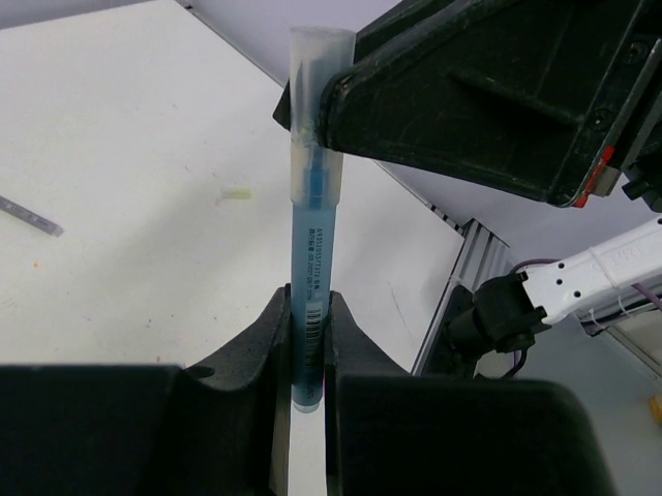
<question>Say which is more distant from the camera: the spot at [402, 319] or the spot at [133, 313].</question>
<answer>The spot at [402, 319].</answer>
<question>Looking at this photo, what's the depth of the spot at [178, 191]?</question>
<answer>51.4 centimetres.</answer>
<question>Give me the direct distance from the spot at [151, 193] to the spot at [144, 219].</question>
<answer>4.0 centimetres.</answer>
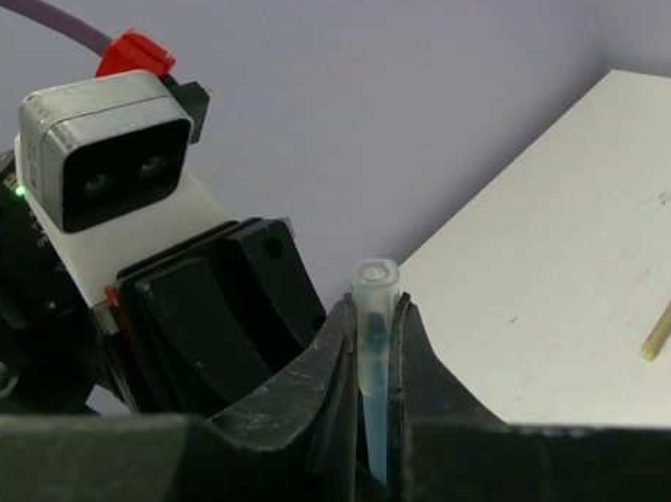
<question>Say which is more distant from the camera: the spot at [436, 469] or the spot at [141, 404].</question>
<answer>The spot at [141, 404].</answer>
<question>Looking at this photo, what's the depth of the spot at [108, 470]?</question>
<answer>3.4 centimetres.</answer>
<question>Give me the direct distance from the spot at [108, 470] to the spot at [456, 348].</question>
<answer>62.5 centimetres.</answer>
